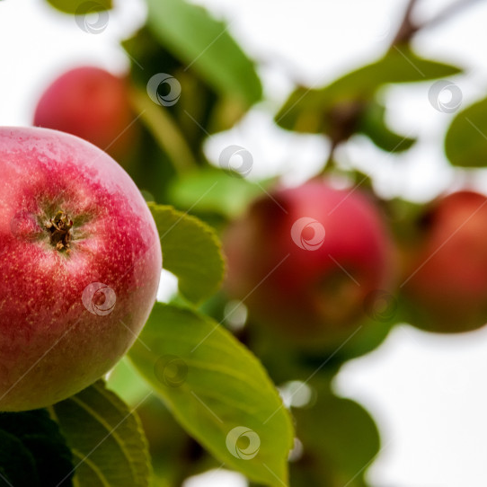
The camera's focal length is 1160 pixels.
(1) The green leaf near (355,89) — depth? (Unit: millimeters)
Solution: 493 mm
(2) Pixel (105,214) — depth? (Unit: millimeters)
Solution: 261 mm
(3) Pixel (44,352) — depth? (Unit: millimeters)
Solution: 252 mm
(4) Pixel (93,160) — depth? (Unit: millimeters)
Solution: 269 mm
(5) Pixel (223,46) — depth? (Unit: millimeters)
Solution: 514 mm
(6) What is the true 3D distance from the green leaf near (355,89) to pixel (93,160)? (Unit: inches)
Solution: 9.9 in
